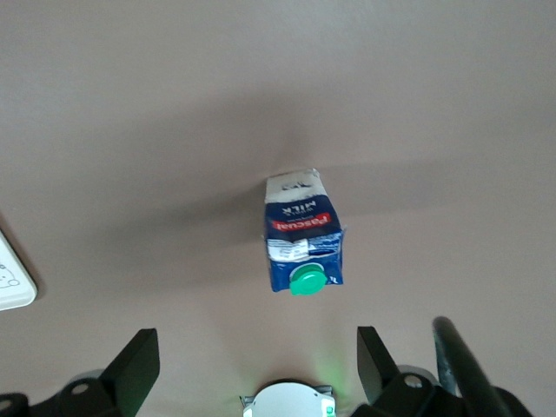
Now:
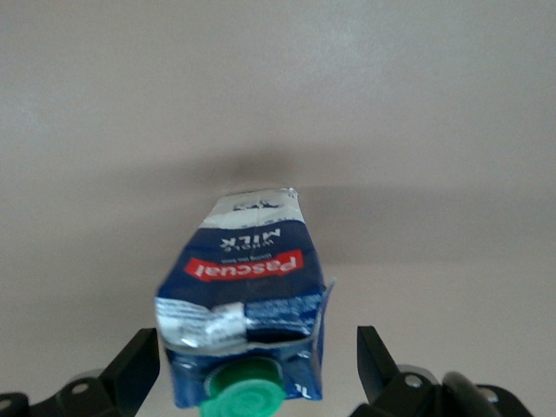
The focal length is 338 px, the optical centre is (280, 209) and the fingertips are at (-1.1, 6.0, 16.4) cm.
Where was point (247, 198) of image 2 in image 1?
[288, 180]
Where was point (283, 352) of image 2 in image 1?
[324, 259]
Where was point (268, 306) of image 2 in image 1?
[317, 239]
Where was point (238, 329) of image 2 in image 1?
[305, 250]
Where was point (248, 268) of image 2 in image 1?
[302, 223]
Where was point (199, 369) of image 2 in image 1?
[287, 268]
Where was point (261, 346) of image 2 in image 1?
[315, 256]
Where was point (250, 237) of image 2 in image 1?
[298, 206]
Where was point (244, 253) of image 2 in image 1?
[298, 216]
